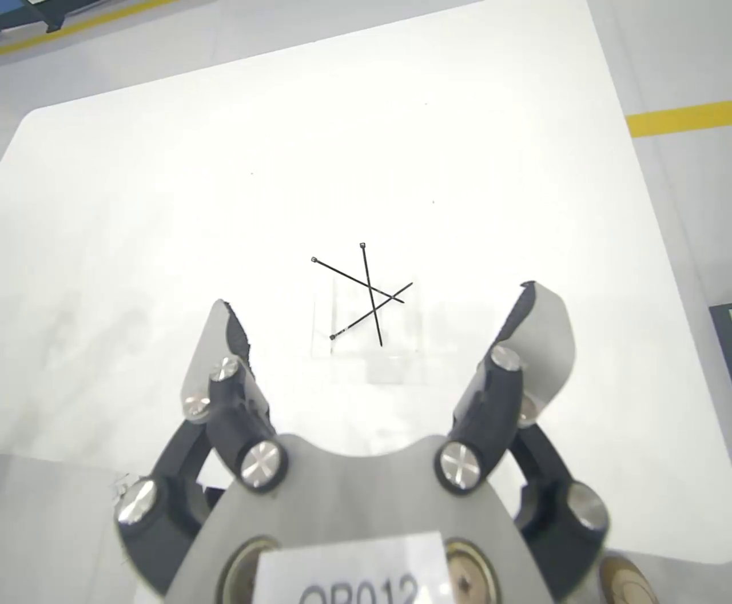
**I'd like the distance from the camera to pixel column 295, row 444. A rough figure will do. Tell me briefly.**
Looks like 6 cm.

**I'd like the distance from the camera to pixel column 527, row 171. A rough figure will do. Tell me briefly.**
Looks like 27 cm.

**I'd like the distance from the camera to pixel column 468, row 103. A rough figure will do. Tell me briefly.**
Looks like 31 cm.

**I'd like the distance from the camera to pixel column 150, row 301. A rough figure will do. Tell me briefly.**
Looks like 32 cm.

